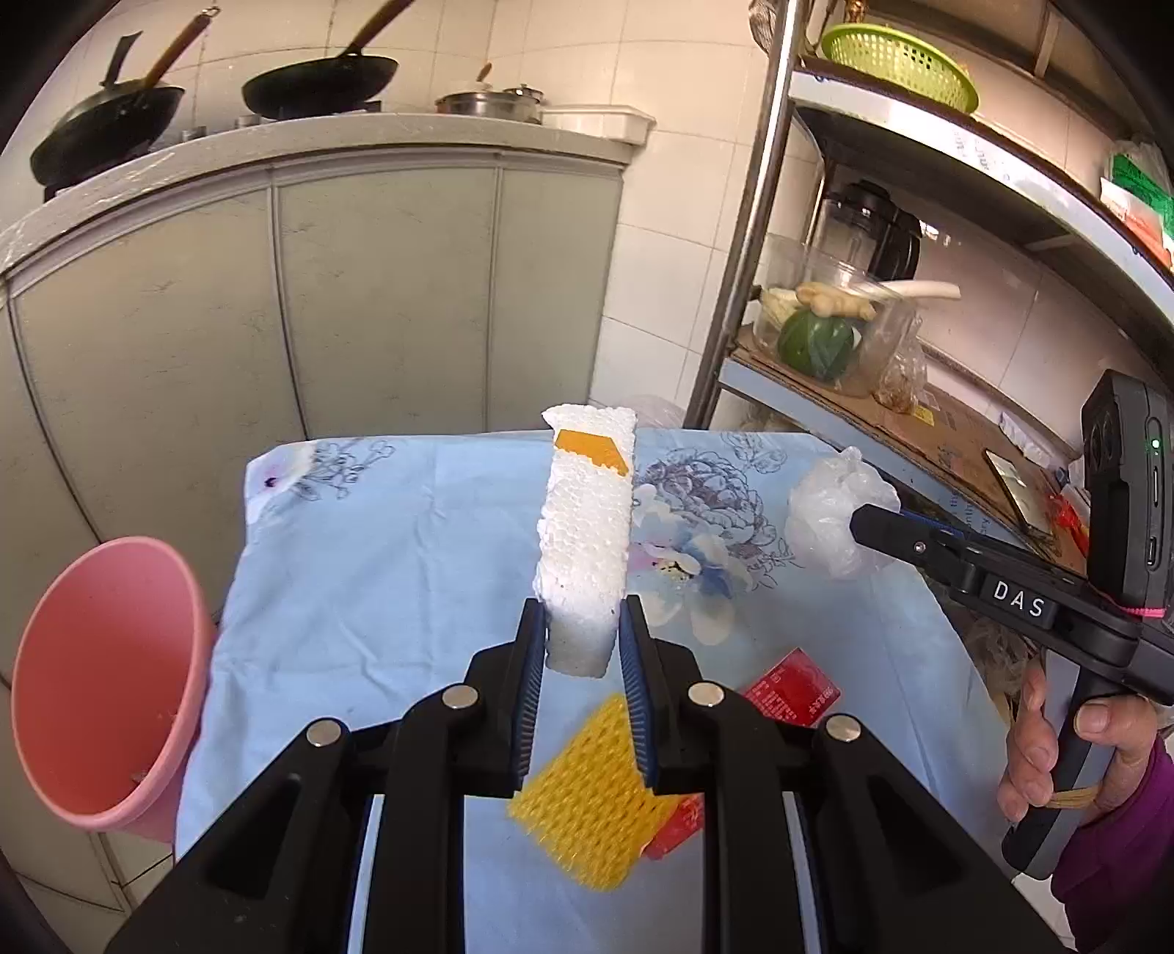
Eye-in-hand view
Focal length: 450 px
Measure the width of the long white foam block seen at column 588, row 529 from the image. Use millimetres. Approximately 26 mm.
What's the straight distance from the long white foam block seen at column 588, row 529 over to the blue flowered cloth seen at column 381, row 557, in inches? roughly 7.3 in
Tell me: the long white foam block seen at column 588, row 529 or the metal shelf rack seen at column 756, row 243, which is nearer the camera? Going with the long white foam block.
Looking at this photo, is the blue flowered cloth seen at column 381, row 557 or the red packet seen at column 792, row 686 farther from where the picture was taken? Looks like the blue flowered cloth.
